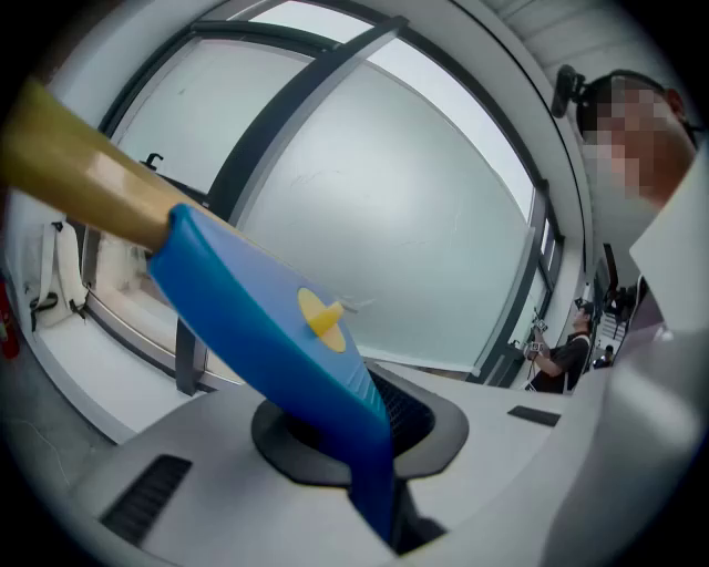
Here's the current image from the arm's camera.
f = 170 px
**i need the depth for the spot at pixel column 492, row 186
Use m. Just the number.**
0.77

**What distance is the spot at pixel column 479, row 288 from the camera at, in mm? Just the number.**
889

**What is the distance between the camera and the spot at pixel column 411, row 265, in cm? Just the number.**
71

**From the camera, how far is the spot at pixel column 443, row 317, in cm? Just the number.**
84

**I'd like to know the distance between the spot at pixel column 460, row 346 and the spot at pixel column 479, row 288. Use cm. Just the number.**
40

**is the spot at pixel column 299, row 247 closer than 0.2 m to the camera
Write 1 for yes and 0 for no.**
0

